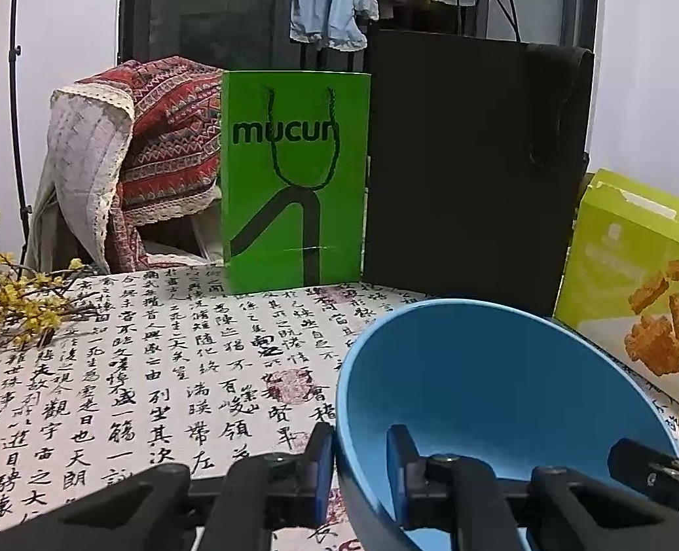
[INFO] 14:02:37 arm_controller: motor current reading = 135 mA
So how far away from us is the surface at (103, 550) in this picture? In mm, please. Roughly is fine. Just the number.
59
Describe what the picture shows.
Black gripper jaws reach toward a blue container on a table covered with Chinese calligraphy, with a green bag, a large black bag, a snack box and yellow flowers around it.
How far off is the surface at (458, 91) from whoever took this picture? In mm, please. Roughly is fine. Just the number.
545
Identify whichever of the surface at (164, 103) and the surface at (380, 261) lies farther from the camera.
surface at (164, 103)
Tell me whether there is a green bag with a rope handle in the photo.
Yes, there is.
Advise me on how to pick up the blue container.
Grip it gently by the rim.
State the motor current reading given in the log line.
135 mA
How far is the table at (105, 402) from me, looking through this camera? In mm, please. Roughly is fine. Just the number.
404
